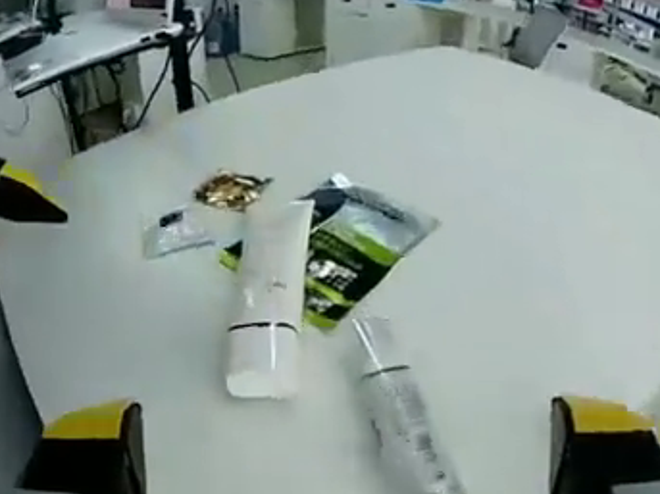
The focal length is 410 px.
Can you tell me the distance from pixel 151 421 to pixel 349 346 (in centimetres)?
13.1

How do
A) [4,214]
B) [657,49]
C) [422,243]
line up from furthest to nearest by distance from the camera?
[657,49], [422,243], [4,214]

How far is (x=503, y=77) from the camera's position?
0.79 m

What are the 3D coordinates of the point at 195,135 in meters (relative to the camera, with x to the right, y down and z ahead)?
(-0.179, -0.146, 0.500)

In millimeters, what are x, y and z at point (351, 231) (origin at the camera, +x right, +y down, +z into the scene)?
(18, -13, 340)

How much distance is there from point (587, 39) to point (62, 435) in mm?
2830

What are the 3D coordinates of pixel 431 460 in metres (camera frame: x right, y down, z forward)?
(0.046, 0.100, 0.165)

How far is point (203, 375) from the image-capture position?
0.758ft

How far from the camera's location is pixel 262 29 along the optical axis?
325.1cm

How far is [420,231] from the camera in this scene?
343mm

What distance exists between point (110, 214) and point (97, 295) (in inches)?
4.50

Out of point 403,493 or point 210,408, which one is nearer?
point 403,493

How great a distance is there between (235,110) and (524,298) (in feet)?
1.55

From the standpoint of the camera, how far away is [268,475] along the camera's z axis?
0.604 ft

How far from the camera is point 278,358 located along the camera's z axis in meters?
0.21

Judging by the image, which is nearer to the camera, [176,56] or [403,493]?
[403,493]

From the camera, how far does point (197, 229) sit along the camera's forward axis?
342 millimetres

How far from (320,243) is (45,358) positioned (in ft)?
0.77

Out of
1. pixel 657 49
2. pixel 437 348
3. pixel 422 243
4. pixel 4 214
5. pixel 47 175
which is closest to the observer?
pixel 4 214

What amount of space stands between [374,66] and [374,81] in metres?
0.13

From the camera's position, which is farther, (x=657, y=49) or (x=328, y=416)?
(x=657, y=49)

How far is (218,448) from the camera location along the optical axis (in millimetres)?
194

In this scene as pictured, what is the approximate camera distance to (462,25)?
2.59 metres
